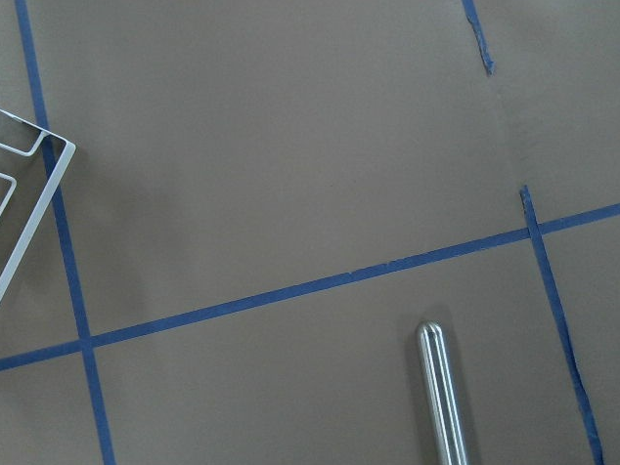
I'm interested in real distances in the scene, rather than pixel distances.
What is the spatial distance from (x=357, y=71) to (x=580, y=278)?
26.8 cm

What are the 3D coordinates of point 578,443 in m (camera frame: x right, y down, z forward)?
(0.227, 0.179, 0.381)

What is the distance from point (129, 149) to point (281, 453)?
0.963 feet

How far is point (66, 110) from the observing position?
0.407m

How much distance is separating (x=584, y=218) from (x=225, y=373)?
0.340 meters

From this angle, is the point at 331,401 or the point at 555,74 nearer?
the point at 331,401

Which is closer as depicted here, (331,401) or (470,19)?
(331,401)

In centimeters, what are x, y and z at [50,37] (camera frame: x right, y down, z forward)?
(-23.6, -17.8, 41.4)

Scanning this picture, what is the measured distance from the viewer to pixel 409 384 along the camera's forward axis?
38.5 centimetres

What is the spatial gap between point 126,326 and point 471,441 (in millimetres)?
309

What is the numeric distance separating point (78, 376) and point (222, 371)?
12.2 centimetres

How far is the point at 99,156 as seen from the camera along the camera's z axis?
40.3 centimetres

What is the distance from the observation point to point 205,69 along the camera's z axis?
411 millimetres

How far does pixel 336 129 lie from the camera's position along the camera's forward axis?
406 millimetres

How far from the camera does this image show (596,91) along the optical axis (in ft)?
1.347

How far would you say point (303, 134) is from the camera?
1.331 feet

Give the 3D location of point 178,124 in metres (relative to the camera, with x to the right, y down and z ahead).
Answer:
(-0.117, -0.096, 0.406)

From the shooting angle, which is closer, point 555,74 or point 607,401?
point 607,401

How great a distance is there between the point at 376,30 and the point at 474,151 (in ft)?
0.463

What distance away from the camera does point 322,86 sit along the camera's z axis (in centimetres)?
41.0

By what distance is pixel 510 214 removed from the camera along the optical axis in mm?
400
